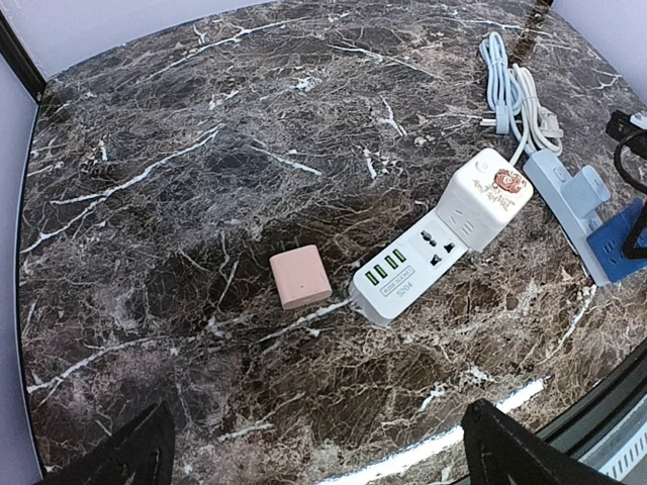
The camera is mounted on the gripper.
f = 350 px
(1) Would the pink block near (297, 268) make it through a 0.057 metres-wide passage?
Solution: Yes.
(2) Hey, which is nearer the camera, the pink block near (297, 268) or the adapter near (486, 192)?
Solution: The adapter.
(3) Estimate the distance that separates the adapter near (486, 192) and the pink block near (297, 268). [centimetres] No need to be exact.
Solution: ~16 centimetres.
